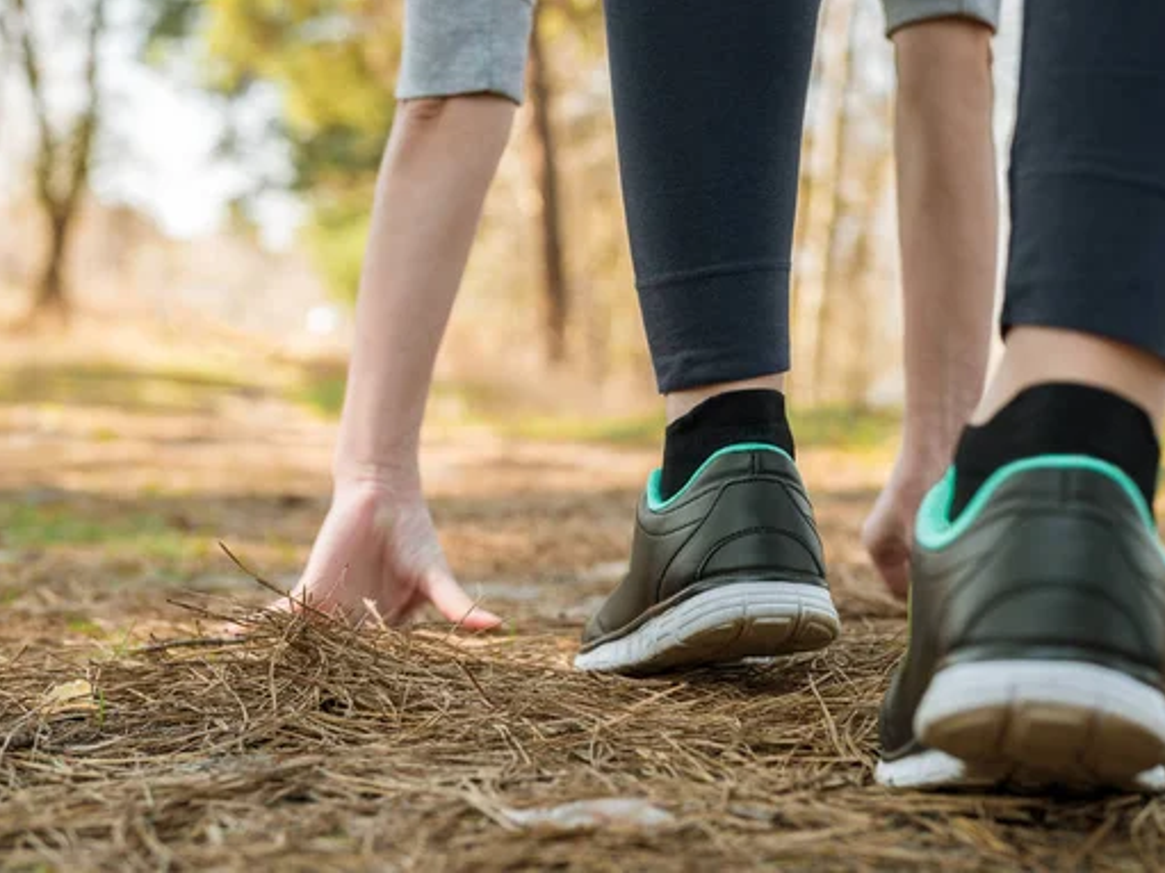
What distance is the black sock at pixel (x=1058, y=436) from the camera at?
62.5 centimeters
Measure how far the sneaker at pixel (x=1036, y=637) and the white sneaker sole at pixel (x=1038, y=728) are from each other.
2.9 centimeters
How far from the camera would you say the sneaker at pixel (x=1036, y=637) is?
60.4 centimeters
